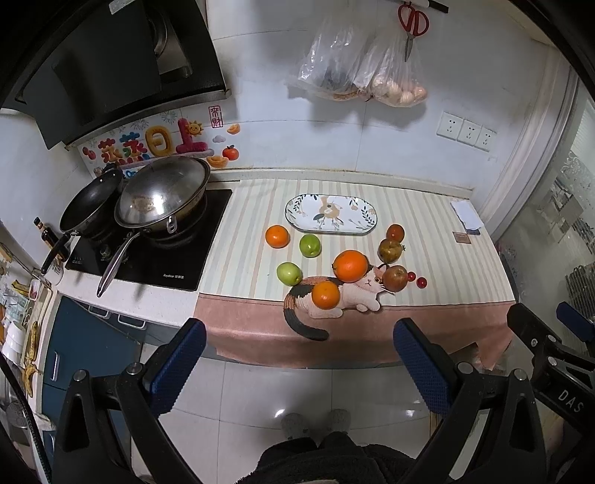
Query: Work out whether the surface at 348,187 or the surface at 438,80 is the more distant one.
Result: surface at 348,187
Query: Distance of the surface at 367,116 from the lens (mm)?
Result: 589
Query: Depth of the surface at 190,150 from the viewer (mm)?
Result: 710
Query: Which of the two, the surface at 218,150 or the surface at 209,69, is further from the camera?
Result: surface at 218,150
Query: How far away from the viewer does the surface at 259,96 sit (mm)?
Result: 555
